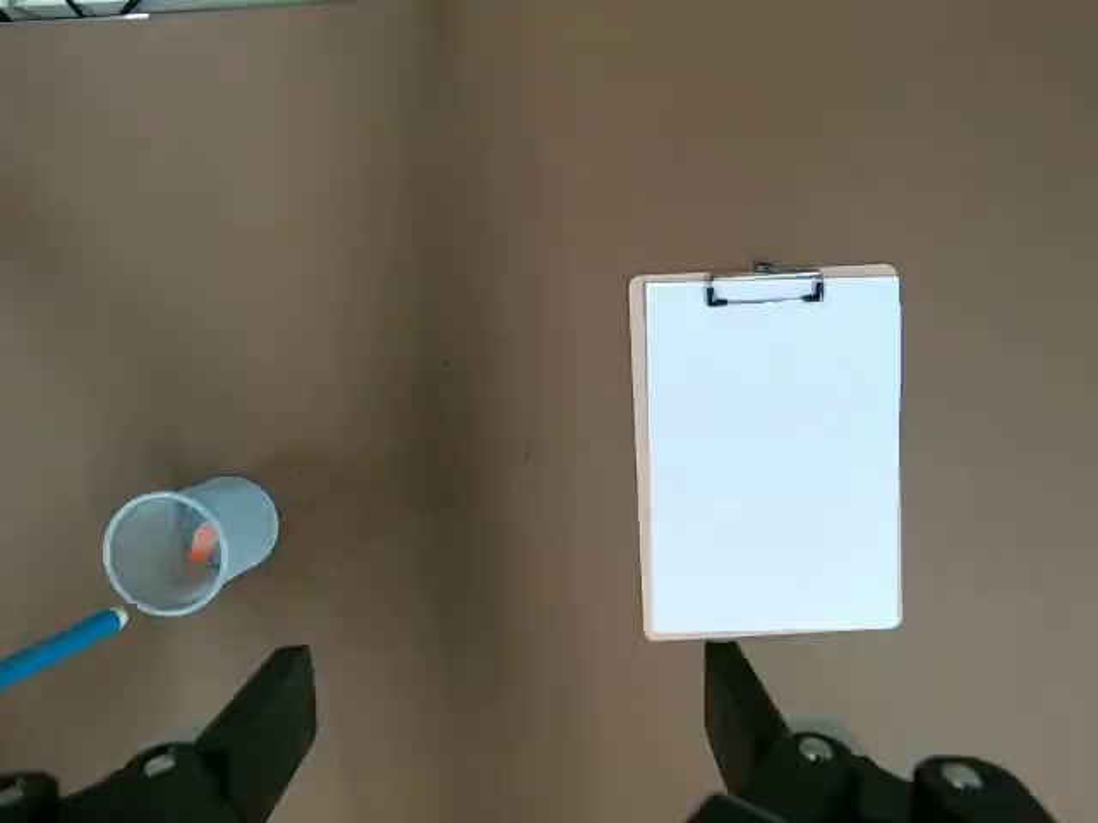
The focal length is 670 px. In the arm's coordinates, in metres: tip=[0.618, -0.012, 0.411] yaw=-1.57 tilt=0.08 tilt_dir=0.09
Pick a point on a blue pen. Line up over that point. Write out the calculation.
Blue pen: at (81, 633)
Going straight down, the gripper lands at: (546, 459)
Error right in the picture ≈ -0.284 m
Error up in the picture ≈ -0.090 m
Picture right, in the arm's axes = (cos(yaw), sin(yaw)) = (cos(-1.57), sin(-1.57)) = (0.001, -1.000)
Picture up, in the arm's axes = (-sin(yaw), cos(yaw)) = (1.000, 0.001)
Move = error right × picture right + error up × picture up = -0.284 × (0.001, -1.000) + (-0.090) × (1.000, 0.001) = (-0.090, 0.284) m
Target = tip + move = (0.618, -0.012) + (-0.090, 0.284) = (0.528, 0.272) m
Length of the move = √((-0.090)² + 0.284²) = 0.298 m
Lined up before the move (within 0.02 m)? 0.298 ≥ 0.02, so no
